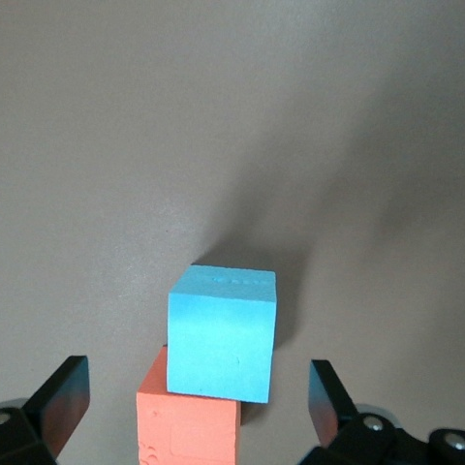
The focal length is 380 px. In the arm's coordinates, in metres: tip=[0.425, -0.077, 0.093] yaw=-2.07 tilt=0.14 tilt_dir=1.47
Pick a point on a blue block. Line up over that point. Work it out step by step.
Blue block: pixel (221, 307)
Where the gripper would land: (214, 337)
Error right in the image ≈ 0.004 m
Error up in the image ≈ 0.017 m
Image right, in the arm's axes = (cos(yaw), sin(yaw)) = (cos(-2.07), sin(-2.07)) = (-0.479, -0.878)
Image up, in the arm's axes = (-sin(yaw), cos(yaw)) = (0.878, -0.479)
Move = error right × image right + error up × image up = 0.004 × (-0.479, -0.878) + 0.017 × (0.878, -0.479) = (0.013, -0.012) m
New position = tip + move = (0.425, -0.077) + (0.013, -0.012) = (0.438, -0.089) m
Length of the move = √(0.013² + (-0.012)²) = 0.018 m
Already lined up (within 0.02 m)? 0.018 < 0.02, so yes
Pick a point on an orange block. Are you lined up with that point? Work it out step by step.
Orange block: pixel (184, 430)
Where the gripper would land: (214, 337)
Error right in the image ≈ -0.021 m
Error up in the image ≈ -0.060 m
Image right, in the arm's axes = (cos(yaw), sin(yaw)) = (cos(-2.07), sin(-2.07)) = (-0.479, -0.878)
Image up, in the arm's axes = (-sin(yaw), cos(yaw)) = (0.878, -0.479)
Move = error right × image right + error up × image up = -0.021 × (-0.479, -0.878) + (-0.060) × (0.878, -0.479) = (-0.043, 0.047) m
New position = tip + move = (0.425, -0.077) + (-0.043, 0.047) = (0.382, -0.030) m
Length of the move = √((-0.043)² + 0.047²) = 0.064 m
Lined up (within 0.02 m)? 0.064 ≥ 0.02, so no
